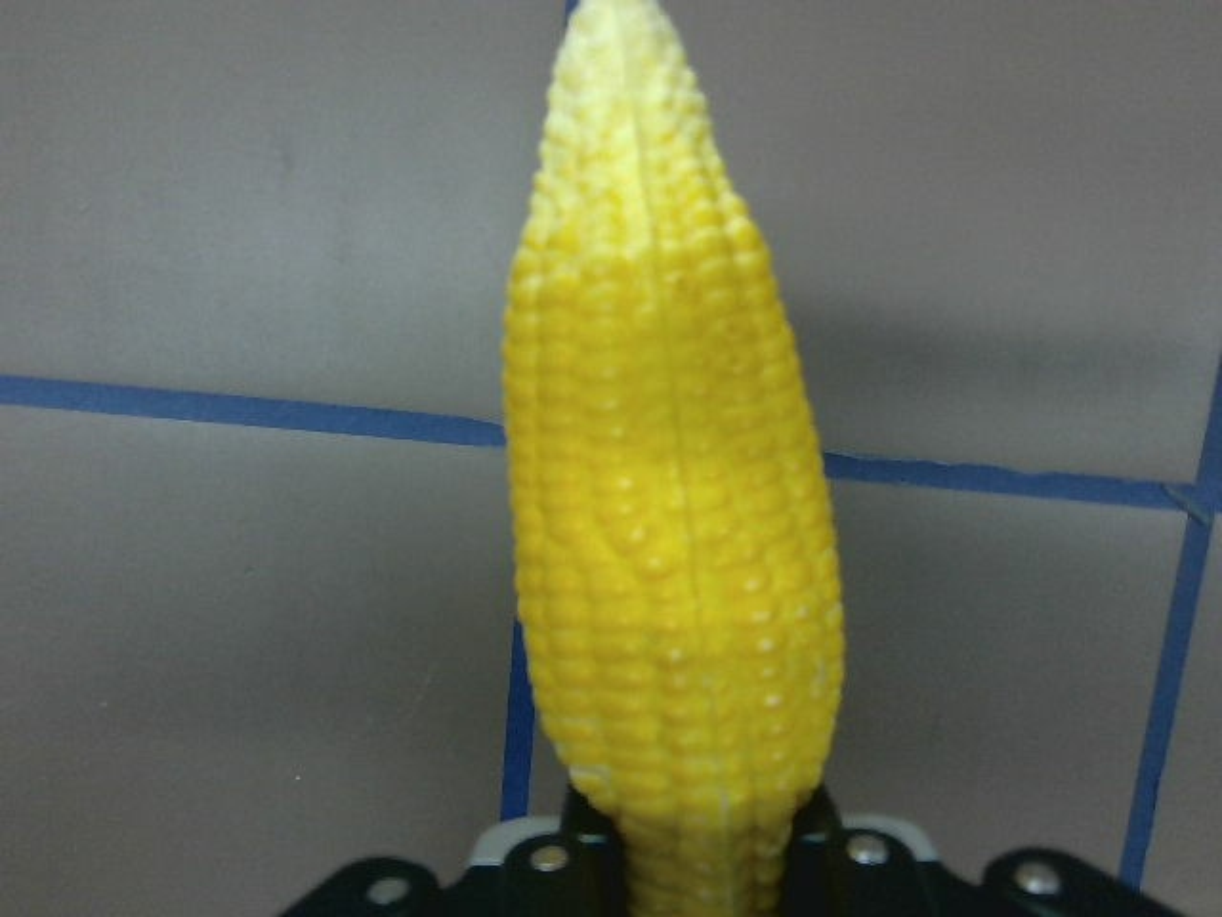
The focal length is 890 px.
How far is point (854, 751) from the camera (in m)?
0.328
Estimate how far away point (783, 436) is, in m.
0.118
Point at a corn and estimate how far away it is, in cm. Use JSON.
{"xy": [676, 539], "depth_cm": 11.5}
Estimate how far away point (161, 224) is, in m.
0.291
